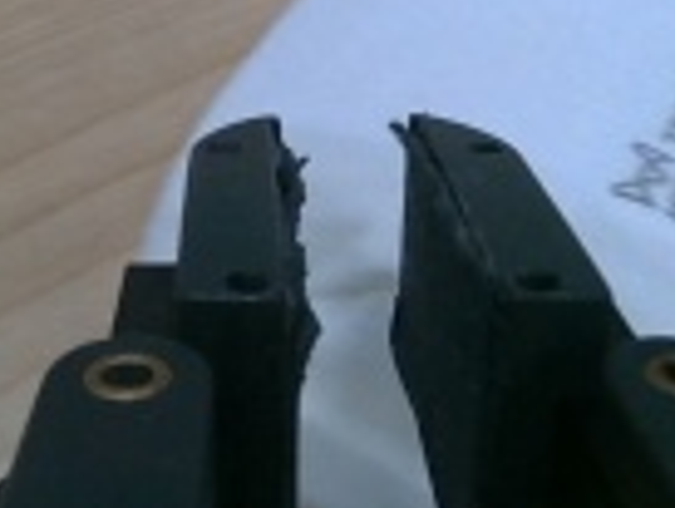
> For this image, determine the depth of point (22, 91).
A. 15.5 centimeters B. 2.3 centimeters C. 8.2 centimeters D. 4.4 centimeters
A
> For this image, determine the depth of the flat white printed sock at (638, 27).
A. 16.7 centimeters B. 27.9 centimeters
A
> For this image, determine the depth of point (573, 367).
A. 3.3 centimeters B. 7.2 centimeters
B
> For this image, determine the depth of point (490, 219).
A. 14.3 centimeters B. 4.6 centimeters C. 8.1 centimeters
C
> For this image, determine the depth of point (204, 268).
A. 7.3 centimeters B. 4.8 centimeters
A
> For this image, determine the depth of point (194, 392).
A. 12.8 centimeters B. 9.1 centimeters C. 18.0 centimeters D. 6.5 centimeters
D
